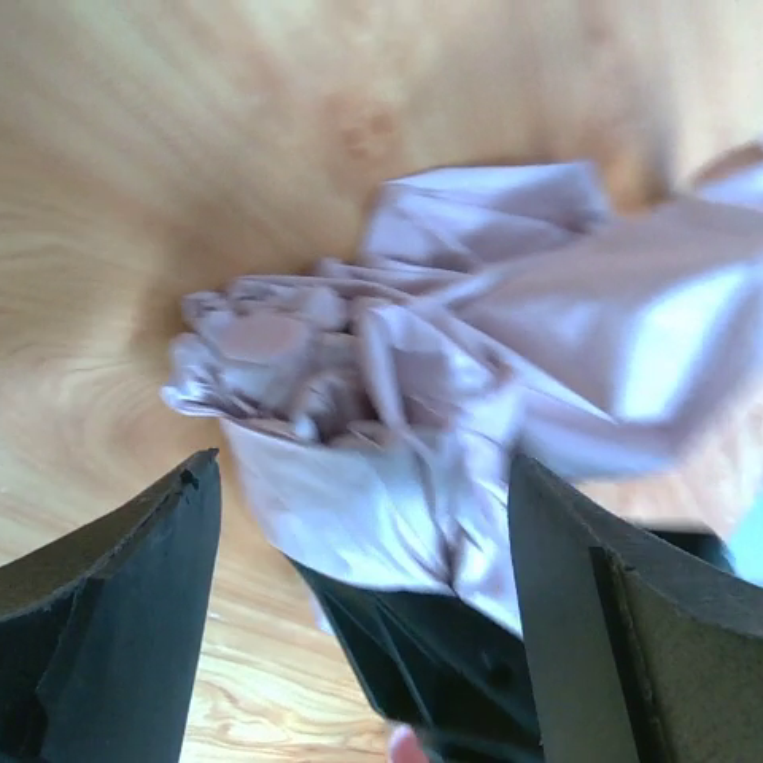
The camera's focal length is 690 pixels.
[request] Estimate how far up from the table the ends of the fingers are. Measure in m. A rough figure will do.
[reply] 0.07 m
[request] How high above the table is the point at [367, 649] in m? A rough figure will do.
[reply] 0.05 m
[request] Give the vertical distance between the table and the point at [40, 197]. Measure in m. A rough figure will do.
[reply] 0.00 m
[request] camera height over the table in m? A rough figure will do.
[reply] 0.16 m
